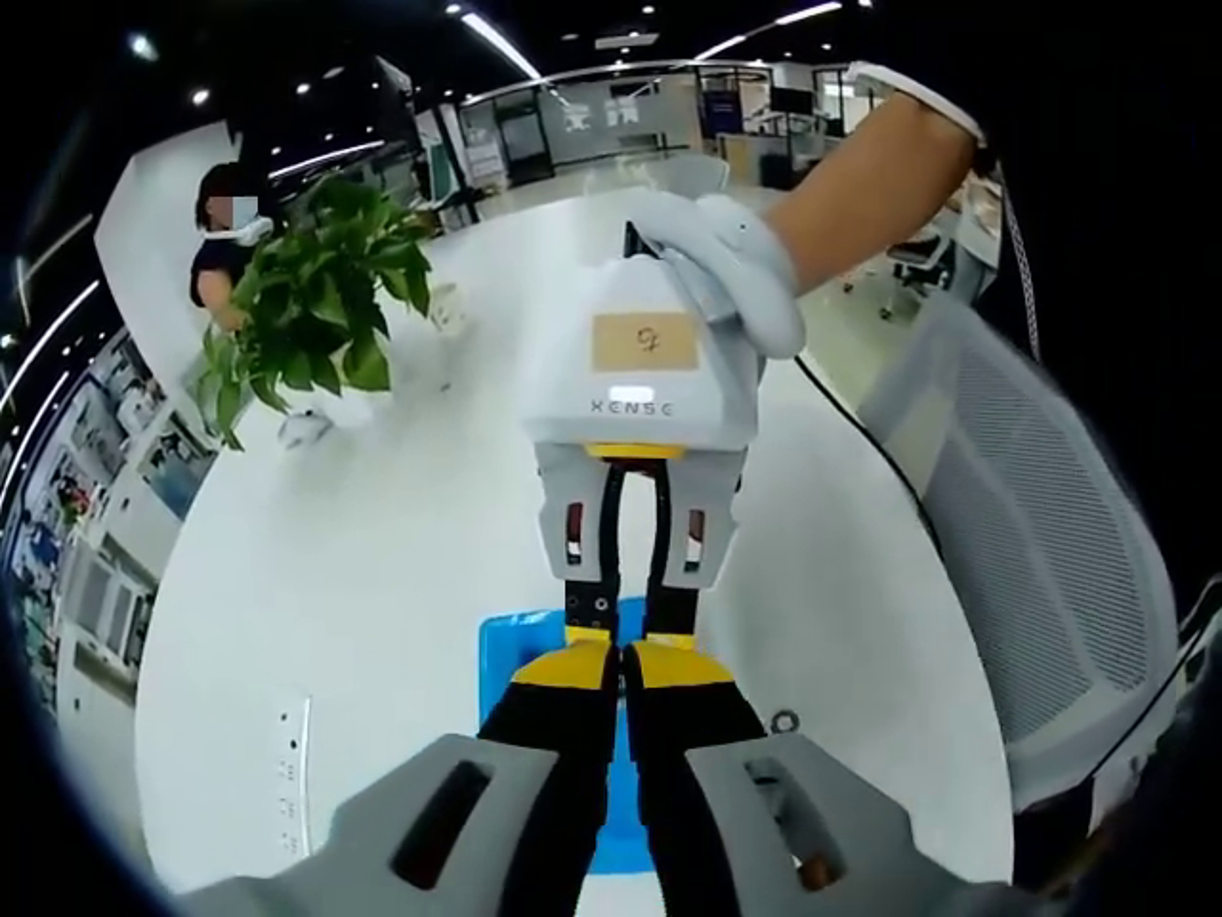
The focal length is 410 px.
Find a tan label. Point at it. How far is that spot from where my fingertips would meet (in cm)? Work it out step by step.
Where the fingertips would meet: at (631, 650), depth ≈ 11.6 cm
Tan label: at (634, 339), depth ≈ 9.3 cm
Ahead = object depth - fingertip depth = 9.3 - 11.6 = -2.3 cm
Right of the fingertips ≈ 0.0 cm
Down from the fingertips ≈ -8.8 cm
Total distance = sqrt(ahead^2 + right^2 + down^2) = sqrt((-2.3)^2 + 0.0^2 + (-8.8)^2) = 9.1 cm
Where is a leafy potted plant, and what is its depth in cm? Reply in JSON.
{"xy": [312, 281], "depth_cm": 30.2}
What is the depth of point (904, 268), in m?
1.662
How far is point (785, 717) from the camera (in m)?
0.210
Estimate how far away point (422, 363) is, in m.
0.587
